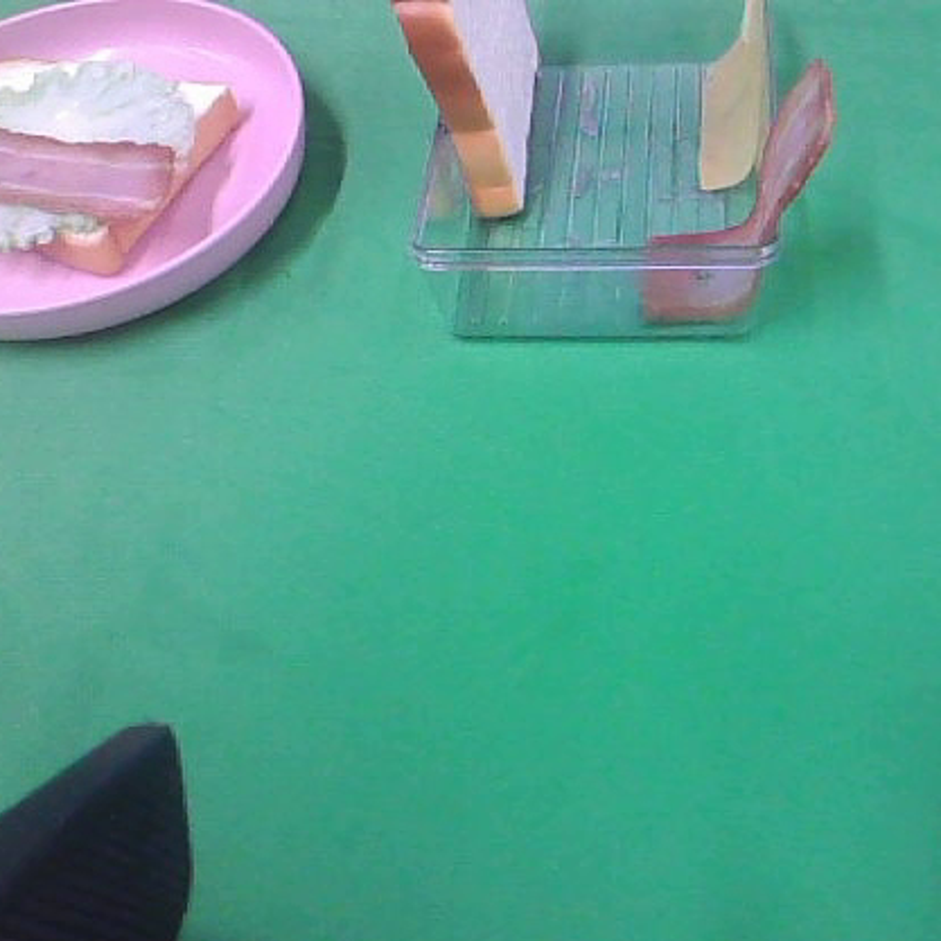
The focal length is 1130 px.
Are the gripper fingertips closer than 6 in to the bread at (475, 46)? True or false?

False

